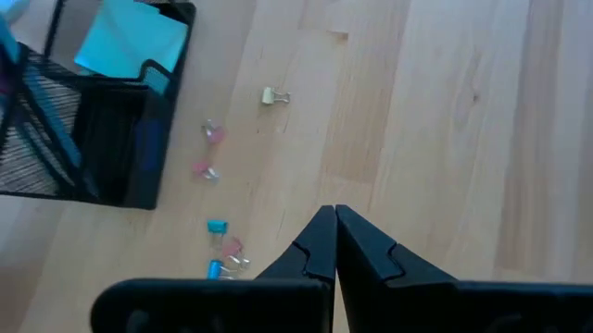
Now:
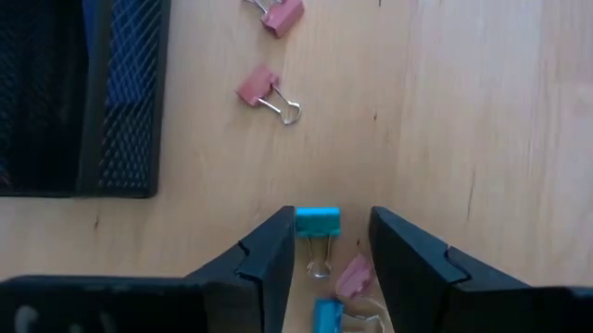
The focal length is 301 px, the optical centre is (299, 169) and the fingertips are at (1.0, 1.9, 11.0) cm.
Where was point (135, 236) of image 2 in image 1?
[144, 227]
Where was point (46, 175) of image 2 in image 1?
[111, 196]
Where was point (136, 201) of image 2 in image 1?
[146, 211]
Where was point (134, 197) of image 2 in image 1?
[146, 209]
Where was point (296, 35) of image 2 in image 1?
[221, 144]
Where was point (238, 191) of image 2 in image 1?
[189, 210]
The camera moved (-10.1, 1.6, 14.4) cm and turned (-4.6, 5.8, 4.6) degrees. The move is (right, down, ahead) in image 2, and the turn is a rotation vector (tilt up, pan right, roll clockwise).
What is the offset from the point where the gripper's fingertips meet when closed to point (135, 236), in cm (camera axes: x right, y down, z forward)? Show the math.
Match in image 1: (144, 227)
Lens distortion: small, but the parallax is too slight for a reliable depth
Depth ~ 11.6 cm
Right of the camera = (x - centre x) * depth / focal length = (135 - 299) * 11.6 / 301 = -6.3 cm
Down from the camera = (y - centre y) * depth / focal length = (236 - 169) * 11.6 / 301 = 2.6 cm
From the fingertips = (right, down, depth) - fingertips = (-6.3, 2.6, 11.6) - (1.0, 1.9, 11.0) = (-7.3, 0.7, 0.6) cm
Would the fingertips close on that exact spot? no
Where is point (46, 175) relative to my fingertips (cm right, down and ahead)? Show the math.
Match in image 1: (111, 196)
Lens distortion: small
Without the rotation = (111, 196) rotated by (4.6, -5.8, -4.6) degrees = (69, 190)
Disparity in x = 69 - 46 = 23 px
Pixels from centre = 69 - 299 = -230 px
Depth = (focal length * move right - pixels from centre * move ahead) / disparity = (301 * (-10.1) - (-230) * 14.4) / 23 = (-3040.1 - (-3312)) / 23 = 271.9 / 23 = 11.8 cm
Right of the camera ~ -10.1 cm
Down from the camera ~ 0.2 cm
From the fingertips = (right, down, depth) - fingertips = (-10.1, 0.2, 11.8) - (1.0, 1.9, 11.0) = (-11.1, -1.7, 0.8) cm
Would the fingertips close on that exact spot? no
